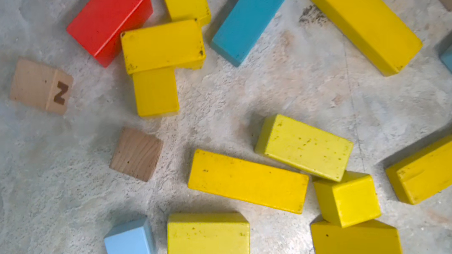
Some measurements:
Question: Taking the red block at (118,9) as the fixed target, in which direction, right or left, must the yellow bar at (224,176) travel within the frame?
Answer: left

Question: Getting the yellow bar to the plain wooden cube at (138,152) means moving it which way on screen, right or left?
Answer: left

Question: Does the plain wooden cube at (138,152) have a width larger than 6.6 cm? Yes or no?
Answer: no

